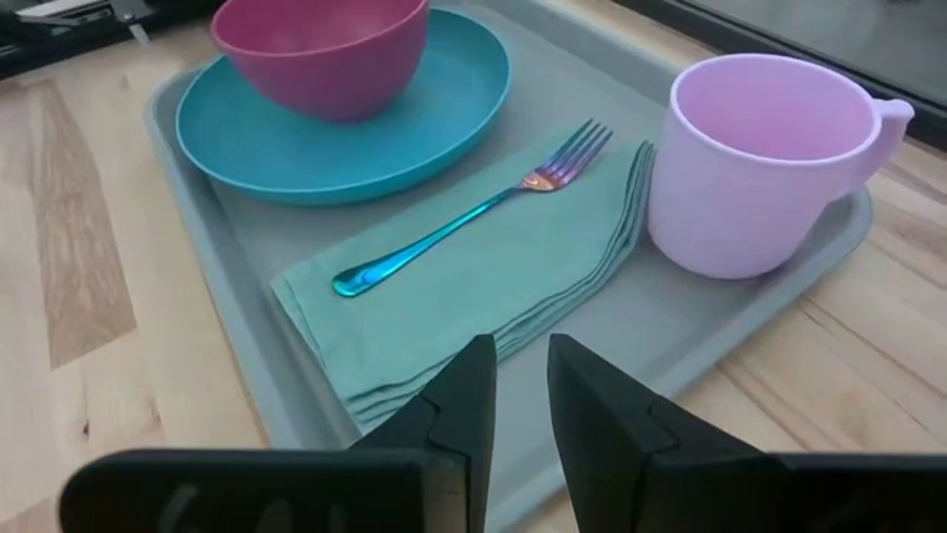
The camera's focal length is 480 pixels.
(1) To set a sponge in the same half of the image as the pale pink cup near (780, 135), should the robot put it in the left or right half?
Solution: right
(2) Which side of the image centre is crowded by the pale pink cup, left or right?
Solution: right
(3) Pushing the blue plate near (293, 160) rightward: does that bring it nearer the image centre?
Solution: yes
